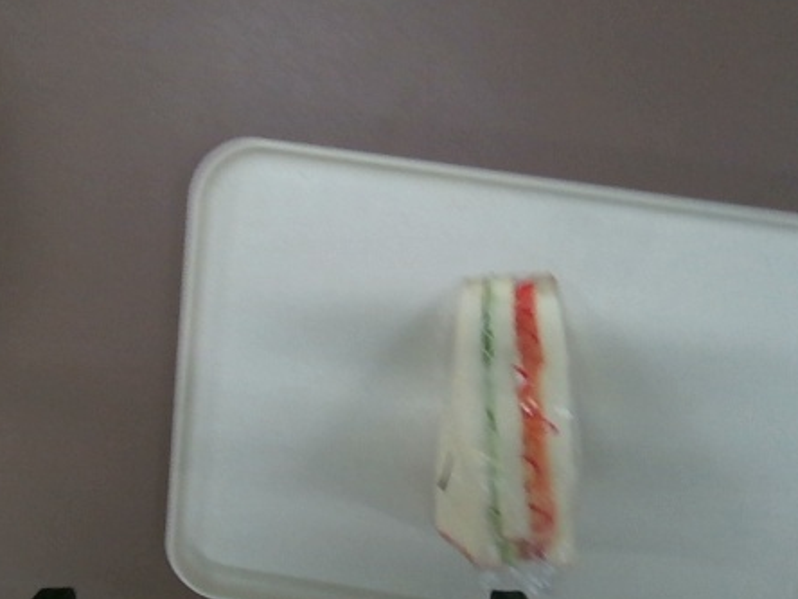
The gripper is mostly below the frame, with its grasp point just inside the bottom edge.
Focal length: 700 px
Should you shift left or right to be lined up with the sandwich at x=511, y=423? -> right
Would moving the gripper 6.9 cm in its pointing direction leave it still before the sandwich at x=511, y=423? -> yes
